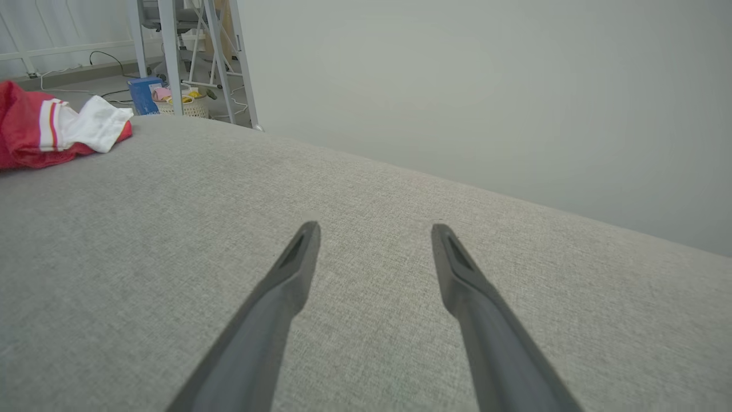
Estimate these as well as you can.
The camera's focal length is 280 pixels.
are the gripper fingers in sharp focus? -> no, they look soft and blurry.
Which of these two is further from the camera: point column 446, row 22, point column 612, row 301? -> point column 446, row 22
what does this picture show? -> a two-fingered gripper is held open over a mostly bare grey fabric-like surface, with some red and white cloth off to the left and a pale wall or panel behind.
Which one is closer to the lens, the grey wall at pixel column 486, row 86 or point column 201, row 50, in this image? -> grey wall at pixel column 486, row 86
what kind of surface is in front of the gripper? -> a grey, fabric-like surface
